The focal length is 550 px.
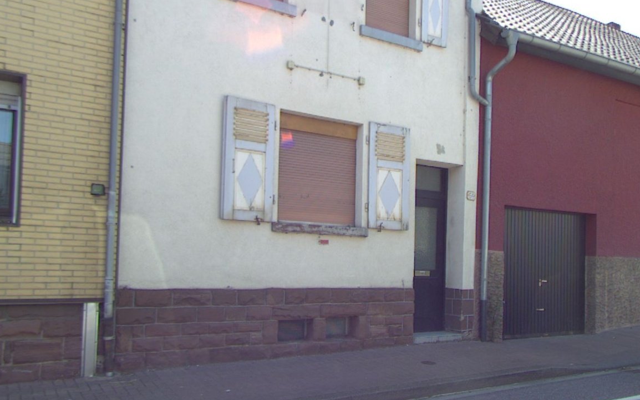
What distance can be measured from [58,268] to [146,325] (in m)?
1.09

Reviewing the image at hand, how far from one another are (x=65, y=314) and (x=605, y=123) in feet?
32.4

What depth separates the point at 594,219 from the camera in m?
10.3

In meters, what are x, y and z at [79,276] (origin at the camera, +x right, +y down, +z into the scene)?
(-2.50, 0.76, 5.59)

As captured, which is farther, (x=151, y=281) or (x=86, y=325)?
(x=151, y=281)

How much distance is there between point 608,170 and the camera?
10624 millimetres

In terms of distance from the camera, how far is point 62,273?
5520 mm

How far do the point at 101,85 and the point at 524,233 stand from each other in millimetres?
7143

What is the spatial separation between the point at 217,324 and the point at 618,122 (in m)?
8.94

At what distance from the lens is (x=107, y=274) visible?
224 inches

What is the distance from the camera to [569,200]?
9977 mm

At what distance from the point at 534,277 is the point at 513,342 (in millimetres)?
1732

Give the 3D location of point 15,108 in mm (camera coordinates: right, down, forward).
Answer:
(-3117, -897, 5601)

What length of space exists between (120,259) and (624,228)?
31.3 ft

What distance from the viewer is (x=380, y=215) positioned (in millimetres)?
7736

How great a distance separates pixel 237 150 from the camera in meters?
6.66

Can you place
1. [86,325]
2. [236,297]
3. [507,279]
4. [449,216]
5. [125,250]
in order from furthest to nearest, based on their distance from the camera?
[507,279], [449,216], [236,297], [125,250], [86,325]

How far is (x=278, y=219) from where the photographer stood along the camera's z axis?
7.10 metres

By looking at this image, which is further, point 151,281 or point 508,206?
point 508,206

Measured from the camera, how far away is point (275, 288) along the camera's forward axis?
6801 millimetres

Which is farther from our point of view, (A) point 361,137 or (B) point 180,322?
(A) point 361,137

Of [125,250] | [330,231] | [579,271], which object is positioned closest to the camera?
[125,250]

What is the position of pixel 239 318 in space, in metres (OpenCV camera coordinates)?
(-0.98, 1.38, 6.54)
